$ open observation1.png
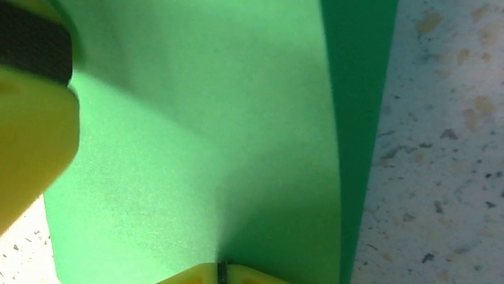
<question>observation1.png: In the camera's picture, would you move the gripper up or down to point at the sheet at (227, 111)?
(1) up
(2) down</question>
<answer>1</answer>
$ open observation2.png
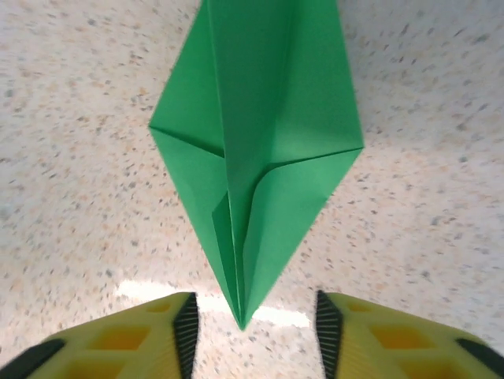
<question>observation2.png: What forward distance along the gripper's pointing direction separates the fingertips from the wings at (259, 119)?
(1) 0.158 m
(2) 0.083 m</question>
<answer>2</answer>
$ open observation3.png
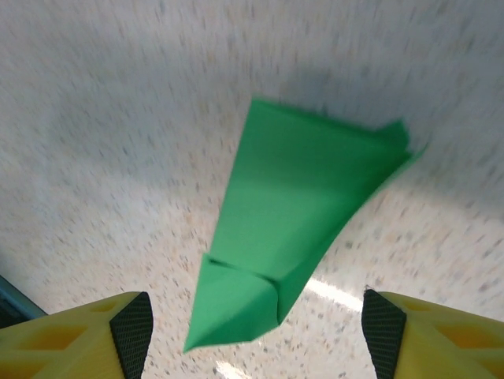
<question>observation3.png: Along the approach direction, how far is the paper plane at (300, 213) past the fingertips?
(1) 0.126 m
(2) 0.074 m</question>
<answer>2</answer>
